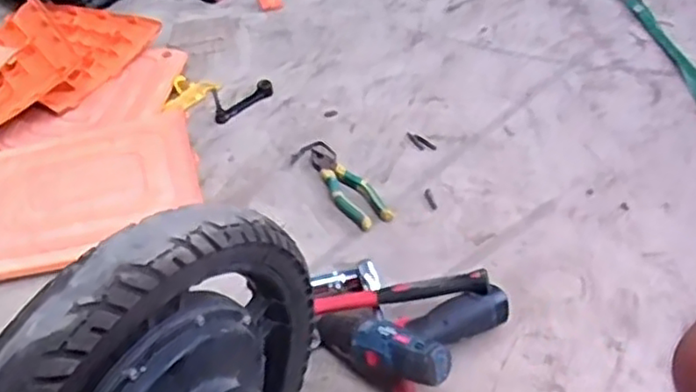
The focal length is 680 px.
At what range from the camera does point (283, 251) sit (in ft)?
1.929

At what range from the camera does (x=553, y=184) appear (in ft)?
3.376

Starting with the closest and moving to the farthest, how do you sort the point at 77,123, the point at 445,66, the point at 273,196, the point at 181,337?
the point at 181,337 → the point at 273,196 → the point at 77,123 → the point at 445,66

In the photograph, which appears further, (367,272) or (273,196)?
(273,196)

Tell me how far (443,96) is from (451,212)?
0.288 metres

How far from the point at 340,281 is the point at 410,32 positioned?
0.675 m

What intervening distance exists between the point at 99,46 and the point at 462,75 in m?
0.677

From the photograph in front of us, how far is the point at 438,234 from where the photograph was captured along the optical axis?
0.966 m

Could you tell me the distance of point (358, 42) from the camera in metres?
1.335

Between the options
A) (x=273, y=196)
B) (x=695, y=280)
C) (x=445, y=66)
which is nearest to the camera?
(x=695, y=280)

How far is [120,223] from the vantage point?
95.9 centimetres

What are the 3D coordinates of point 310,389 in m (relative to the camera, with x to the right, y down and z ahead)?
(-0.045, 0.230, 0.805)

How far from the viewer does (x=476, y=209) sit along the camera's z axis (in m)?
1.003

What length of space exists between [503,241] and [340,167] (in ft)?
0.906

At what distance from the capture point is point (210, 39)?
1380 millimetres

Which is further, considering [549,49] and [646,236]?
[549,49]

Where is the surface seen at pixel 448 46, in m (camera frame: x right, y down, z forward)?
(0.198, -0.295, 1.329)

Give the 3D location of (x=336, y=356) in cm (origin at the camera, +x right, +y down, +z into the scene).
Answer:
(-1.4, 19.7, 83.3)

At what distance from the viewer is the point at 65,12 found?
1.360 metres

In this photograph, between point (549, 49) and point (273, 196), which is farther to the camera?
point (549, 49)

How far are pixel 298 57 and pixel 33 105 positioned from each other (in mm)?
479

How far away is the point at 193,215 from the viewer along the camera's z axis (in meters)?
0.503

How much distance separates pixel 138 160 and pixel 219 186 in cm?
13.0
